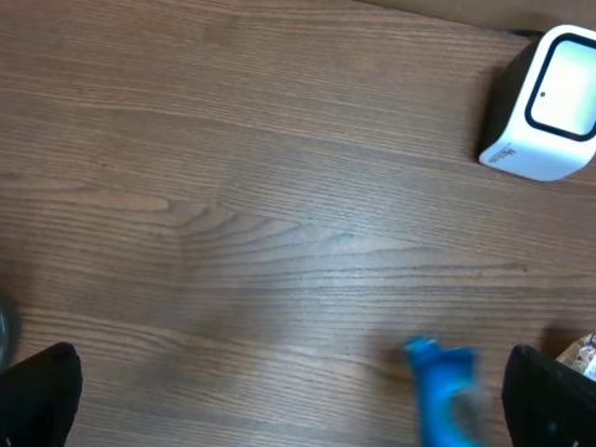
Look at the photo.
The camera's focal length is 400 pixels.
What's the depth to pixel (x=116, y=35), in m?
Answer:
about 0.414 metres
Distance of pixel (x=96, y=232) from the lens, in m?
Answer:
about 0.387 metres
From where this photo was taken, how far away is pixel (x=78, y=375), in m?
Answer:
about 0.094 metres
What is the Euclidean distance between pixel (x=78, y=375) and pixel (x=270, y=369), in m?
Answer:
about 0.313 metres
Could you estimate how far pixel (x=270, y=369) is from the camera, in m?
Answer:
about 0.387 metres
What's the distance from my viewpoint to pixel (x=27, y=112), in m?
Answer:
about 0.395 metres
